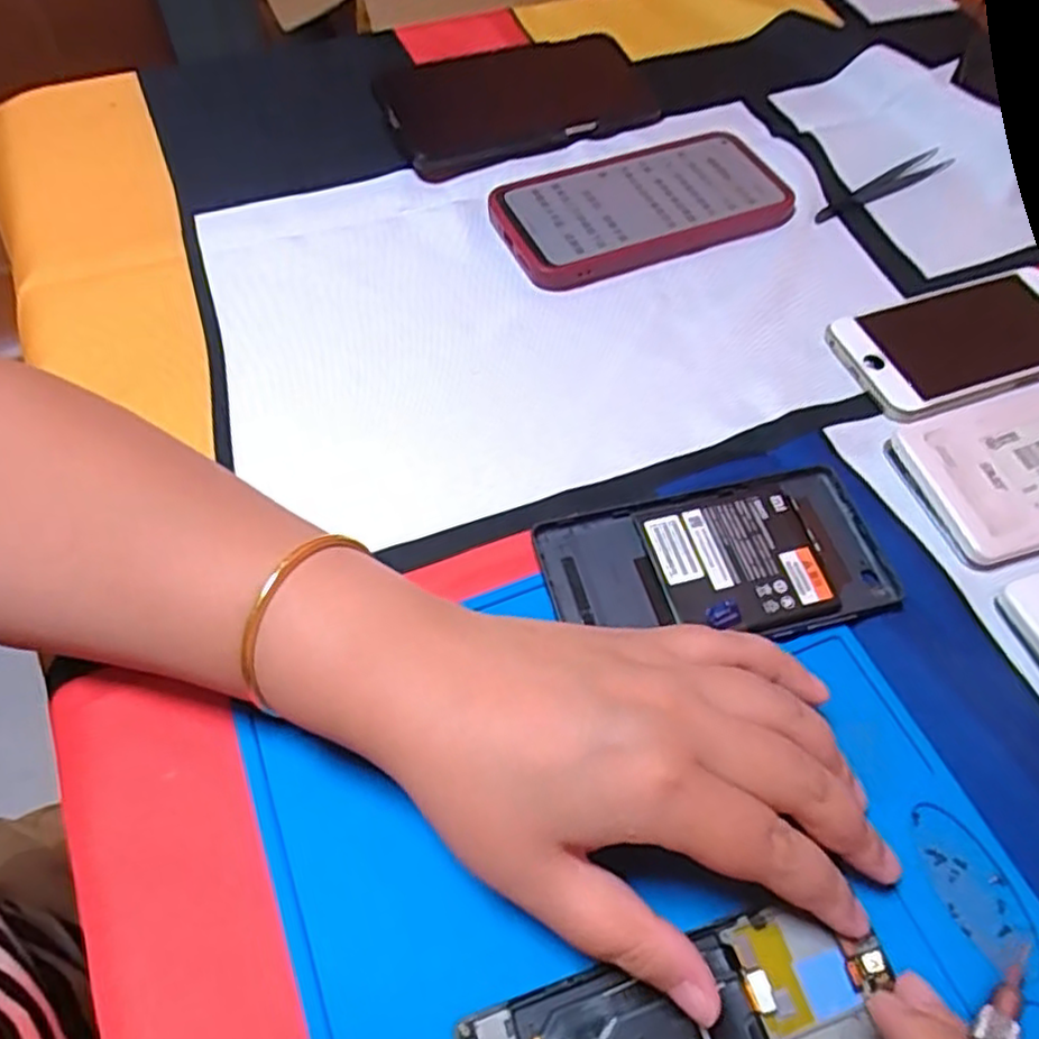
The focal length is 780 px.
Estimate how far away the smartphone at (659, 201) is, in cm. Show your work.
Edges: (506, 246), (775, 174)
True size across the line of sight ~ 15.5 cm
Size in the image = sqrt((775 - 506)**2 + (246 - 174)**2) = 278 px
Distance from the camera = focal length * true size / size in the image = 780 * 15.5 / 278 = 43.5 cm
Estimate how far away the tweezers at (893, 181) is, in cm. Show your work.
Edges: (815, 222), (951, 158)
True size across the line of sight ~ 8.8 cm
Size in the image = sqrt((951 - 815)**2 + (222 - 158)**2) = 150 px
Distance from the camera = focal length * true size / size in the image = 780 * 8.8 / 150 = 45.8 cm
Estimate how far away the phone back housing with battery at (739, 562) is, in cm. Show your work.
Edges: (552, 604), (871, 536)
True size across the line of sight ~ 13.1 cm
Size in the image = sqrt((871 - 552)**2 + (604 - 536)**2) = 326 px
Distance from the camera = focal length * true size / size in the image = 780 * 13.1 / 326 = 31.3 cm
